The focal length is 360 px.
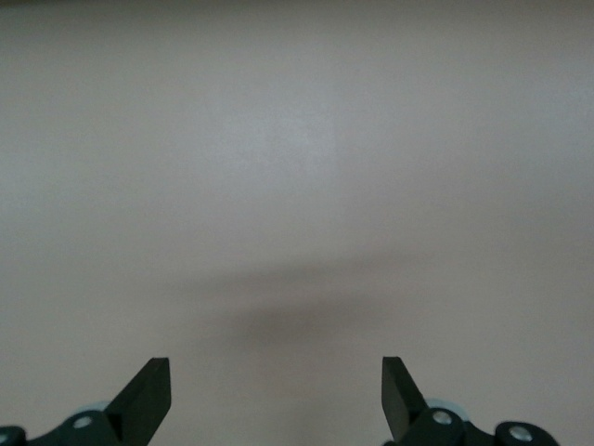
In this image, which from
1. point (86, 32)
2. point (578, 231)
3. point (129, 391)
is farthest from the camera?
point (578, 231)

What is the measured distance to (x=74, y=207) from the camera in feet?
1.88

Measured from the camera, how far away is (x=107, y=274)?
586mm

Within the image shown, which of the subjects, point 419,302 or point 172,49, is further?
point 419,302

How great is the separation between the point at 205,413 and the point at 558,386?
622mm

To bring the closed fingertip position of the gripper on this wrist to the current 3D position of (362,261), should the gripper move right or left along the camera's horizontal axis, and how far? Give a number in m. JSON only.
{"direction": "right", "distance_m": 0.114}

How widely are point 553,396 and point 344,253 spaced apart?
1.502 feet

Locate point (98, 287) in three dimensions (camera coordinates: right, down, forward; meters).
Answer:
(-0.331, 0.099, 0.587)

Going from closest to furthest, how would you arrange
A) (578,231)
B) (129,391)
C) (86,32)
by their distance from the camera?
(129,391), (86,32), (578,231)

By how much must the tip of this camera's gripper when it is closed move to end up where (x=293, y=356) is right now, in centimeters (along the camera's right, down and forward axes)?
(0.0, 15.7, 44.6)

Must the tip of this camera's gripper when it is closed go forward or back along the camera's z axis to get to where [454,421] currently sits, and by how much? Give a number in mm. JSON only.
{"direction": "back", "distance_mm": 63}

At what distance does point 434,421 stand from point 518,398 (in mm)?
680

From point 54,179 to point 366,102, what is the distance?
511 millimetres

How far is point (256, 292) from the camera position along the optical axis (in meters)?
0.60

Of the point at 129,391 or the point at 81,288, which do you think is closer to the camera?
the point at 129,391

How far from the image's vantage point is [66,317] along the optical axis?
1.937 feet

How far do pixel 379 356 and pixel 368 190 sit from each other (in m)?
0.28

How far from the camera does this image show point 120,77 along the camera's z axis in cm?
55.5

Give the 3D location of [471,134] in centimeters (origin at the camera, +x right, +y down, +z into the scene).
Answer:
(28.0, -15.1, 58.3)

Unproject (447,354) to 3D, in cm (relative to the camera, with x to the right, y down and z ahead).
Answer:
(25.6, 22.0, 61.9)

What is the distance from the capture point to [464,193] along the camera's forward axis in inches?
23.31

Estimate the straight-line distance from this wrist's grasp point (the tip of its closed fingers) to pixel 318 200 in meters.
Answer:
0.44

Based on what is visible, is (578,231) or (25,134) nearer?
(25,134)

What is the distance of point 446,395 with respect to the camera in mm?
627

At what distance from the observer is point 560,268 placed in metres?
0.61

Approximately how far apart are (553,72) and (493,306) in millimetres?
396

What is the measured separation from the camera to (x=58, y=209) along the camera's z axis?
0.57m
